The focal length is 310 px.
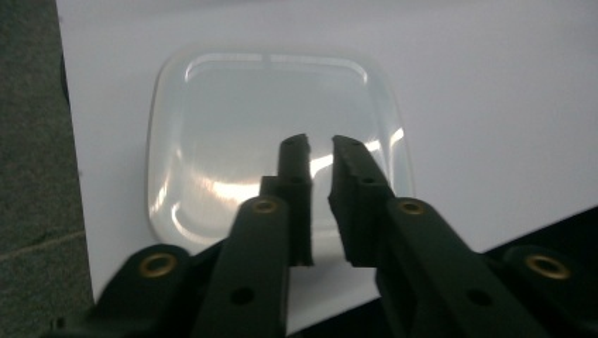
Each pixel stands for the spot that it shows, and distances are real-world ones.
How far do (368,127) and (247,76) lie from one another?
9.9 centimetres

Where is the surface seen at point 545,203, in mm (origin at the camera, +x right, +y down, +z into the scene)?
(193, 27, 239)

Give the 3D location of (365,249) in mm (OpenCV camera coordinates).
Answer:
(19, 24, 89)

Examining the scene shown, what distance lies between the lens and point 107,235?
17.8cm

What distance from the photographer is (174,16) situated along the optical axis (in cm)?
23.8

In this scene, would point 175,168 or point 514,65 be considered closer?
point 175,168

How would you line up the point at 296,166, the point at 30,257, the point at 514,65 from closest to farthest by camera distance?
the point at 296,166
the point at 514,65
the point at 30,257

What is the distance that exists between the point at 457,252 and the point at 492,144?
0.752 ft

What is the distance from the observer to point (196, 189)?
194 millimetres

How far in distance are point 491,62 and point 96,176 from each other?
335 mm

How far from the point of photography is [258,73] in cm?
23.1

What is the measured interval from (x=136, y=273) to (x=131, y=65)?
0.20 m

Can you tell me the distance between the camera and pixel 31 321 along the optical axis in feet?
2.06

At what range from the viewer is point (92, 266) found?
172mm

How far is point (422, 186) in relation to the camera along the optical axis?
0.23m

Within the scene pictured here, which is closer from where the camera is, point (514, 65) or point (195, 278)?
point (195, 278)

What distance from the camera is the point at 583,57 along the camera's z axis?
0.31 meters

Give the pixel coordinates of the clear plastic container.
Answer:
(271, 140)
